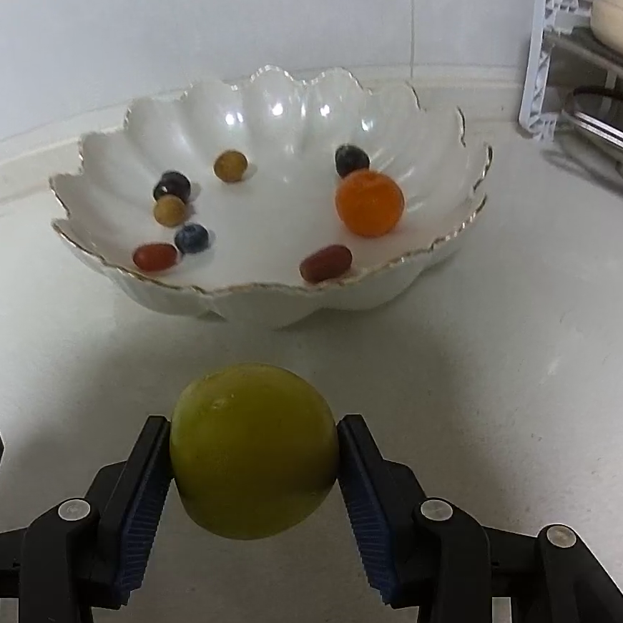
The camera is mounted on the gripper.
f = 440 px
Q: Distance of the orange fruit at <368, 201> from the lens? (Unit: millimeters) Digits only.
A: 265
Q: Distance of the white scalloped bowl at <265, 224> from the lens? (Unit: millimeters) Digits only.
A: 307
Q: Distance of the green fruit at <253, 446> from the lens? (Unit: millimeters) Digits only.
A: 98
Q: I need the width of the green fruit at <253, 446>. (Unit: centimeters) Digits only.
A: 4.1
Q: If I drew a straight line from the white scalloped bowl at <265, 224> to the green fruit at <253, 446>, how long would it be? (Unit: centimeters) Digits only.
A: 22.8
